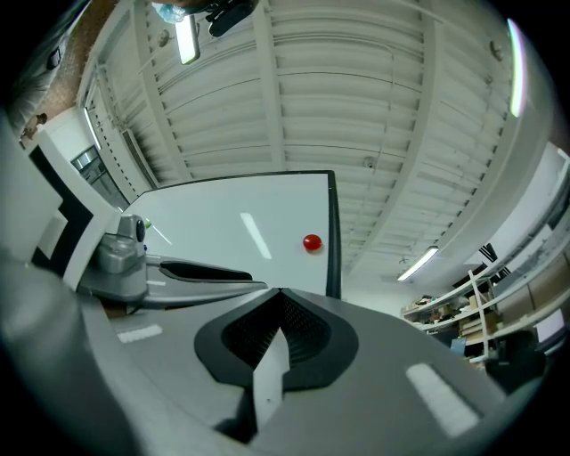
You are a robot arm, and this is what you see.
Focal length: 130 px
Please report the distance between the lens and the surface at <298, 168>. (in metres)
1.547 metres

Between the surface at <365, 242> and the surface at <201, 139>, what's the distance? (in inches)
120.6 inches

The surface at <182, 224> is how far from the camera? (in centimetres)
31.5 centimetres

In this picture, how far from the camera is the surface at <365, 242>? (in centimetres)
221.6 centimetres

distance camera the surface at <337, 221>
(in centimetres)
23.7 centimetres

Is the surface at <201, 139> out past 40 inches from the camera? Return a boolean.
True

